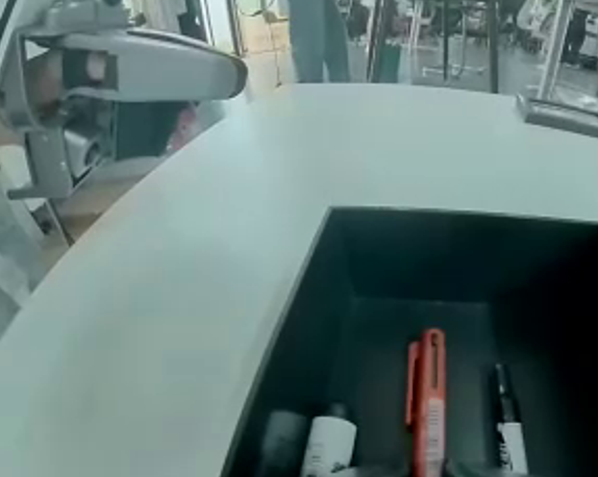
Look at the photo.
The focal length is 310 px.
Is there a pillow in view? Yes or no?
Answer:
No
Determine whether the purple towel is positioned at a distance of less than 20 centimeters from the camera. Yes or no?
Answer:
There isn't a purple towel in this view.
Tell me how far it is between point [184, 375] and point [309, 415]. [centimetres] Tell me briefly.
Answer:
About 7.8 centimeters apart.
Give the depth of point [269, 132] relative to the camera. [centimetres] Answer in a sentence.
Answer:
It's about 40.4 centimeters away.
